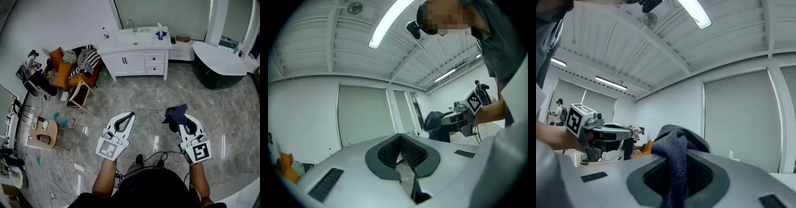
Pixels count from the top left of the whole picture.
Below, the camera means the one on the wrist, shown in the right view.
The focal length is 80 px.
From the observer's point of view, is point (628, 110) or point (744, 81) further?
point (628, 110)

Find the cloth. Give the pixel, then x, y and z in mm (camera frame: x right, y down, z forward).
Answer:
[673,153], at (7, 56, 83)

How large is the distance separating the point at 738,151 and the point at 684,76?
2.23 m

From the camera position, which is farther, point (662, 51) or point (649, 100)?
point (649, 100)

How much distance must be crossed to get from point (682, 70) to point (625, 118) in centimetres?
370.5

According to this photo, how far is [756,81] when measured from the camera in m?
1.03

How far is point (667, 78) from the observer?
279.9cm

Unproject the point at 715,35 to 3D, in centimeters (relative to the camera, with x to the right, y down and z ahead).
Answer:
(85.7, -131.1, 107.5)

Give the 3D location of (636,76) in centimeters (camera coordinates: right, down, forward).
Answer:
(-110.6, -102.2, 296.2)

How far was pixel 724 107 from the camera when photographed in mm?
1457

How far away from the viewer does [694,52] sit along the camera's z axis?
5.210ft

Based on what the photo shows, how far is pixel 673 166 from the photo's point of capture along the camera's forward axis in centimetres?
7.9

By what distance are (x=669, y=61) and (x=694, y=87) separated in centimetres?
96.0

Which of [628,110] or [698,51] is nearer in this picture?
[698,51]

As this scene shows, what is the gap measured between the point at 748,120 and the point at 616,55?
3.58 m

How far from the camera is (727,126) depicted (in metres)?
1.31

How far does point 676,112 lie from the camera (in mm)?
2339

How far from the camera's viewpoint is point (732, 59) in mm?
1278
